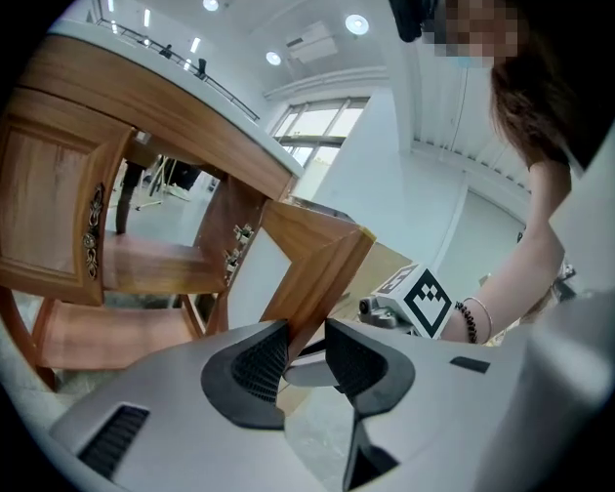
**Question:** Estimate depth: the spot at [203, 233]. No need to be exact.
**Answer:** I'd estimate 50 cm.

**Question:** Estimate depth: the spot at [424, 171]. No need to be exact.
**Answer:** I'd estimate 182 cm.

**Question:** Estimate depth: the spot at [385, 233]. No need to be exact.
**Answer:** I'd estimate 205 cm.

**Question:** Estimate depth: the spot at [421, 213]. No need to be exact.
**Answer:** I'd estimate 182 cm.

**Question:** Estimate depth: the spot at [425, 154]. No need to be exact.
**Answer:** I'd estimate 179 cm.

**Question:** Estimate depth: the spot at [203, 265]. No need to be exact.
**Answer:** I'd estimate 38 cm.

